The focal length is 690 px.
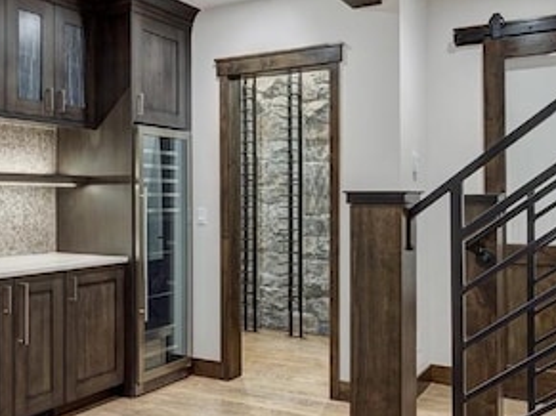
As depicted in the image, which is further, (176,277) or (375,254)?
(176,277)

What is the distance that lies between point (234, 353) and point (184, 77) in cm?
198

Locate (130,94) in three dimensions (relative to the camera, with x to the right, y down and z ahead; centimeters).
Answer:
(-93, -72, 427)

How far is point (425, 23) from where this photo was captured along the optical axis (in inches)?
187

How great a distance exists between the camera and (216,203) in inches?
188

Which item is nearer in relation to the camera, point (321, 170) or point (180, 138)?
point (180, 138)

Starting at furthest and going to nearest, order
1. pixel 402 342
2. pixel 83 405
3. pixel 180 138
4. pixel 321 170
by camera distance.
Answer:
pixel 321 170
pixel 180 138
pixel 83 405
pixel 402 342

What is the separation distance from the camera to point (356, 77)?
4408mm

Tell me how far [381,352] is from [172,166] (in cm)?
320

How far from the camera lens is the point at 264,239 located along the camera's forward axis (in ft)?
22.5

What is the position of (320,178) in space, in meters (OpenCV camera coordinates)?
(0.38, -0.28, 6.65)

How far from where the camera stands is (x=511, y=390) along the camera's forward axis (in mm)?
4542

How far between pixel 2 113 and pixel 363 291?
8.65 feet

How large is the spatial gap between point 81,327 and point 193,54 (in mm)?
2128

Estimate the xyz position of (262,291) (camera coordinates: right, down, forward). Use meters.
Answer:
(-0.17, 0.82, 6.83)

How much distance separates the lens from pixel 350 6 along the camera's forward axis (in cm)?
434

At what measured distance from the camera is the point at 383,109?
4326 mm

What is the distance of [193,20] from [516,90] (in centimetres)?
219

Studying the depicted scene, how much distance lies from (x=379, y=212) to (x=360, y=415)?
1.72ft

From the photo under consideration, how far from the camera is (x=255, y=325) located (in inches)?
266

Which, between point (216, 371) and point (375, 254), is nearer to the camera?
point (375, 254)

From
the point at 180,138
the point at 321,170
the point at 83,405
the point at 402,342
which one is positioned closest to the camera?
the point at 402,342

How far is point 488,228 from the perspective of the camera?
168 centimetres
